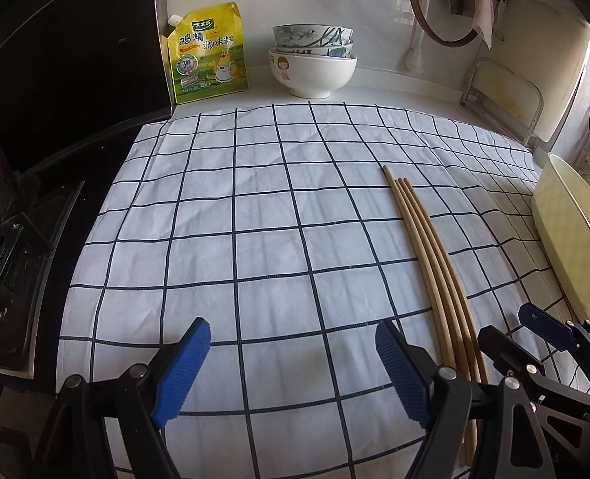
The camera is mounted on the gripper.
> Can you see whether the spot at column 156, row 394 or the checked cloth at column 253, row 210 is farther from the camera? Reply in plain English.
Between the checked cloth at column 253, row 210 and the spot at column 156, row 394, the one that lies farther from the camera is the checked cloth at column 253, row 210.
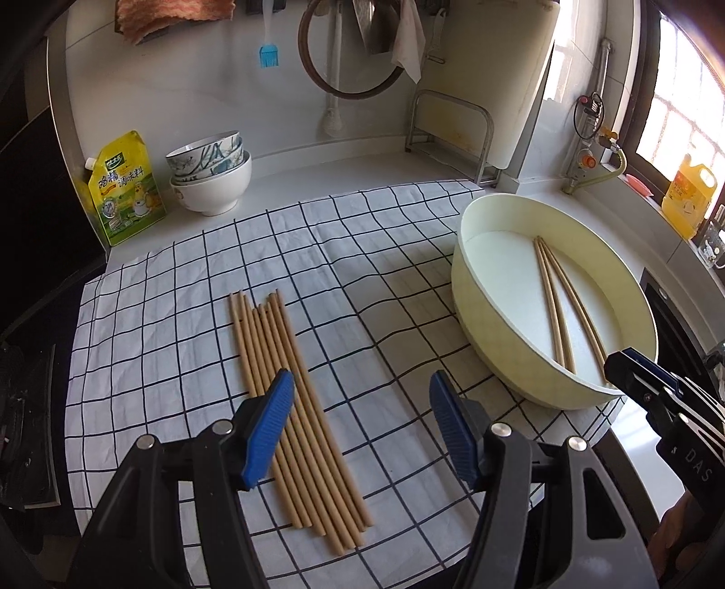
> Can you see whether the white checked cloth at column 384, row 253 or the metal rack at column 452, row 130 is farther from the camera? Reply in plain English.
Between the metal rack at column 452, row 130 and the white checked cloth at column 384, row 253, the one that lies farther from the camera is the metal rack.
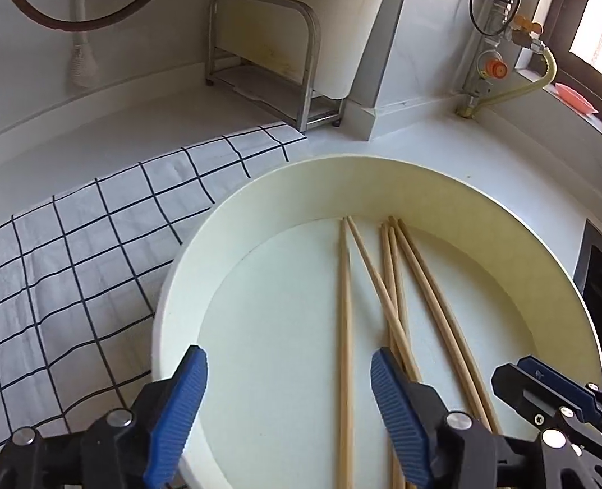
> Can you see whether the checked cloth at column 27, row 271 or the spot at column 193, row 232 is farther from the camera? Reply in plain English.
Between the spot at column 193, row 232 and the checked cloth at column 27, row 271, the one that lies farther from the camera is the checked cloth at column 27, row 271.
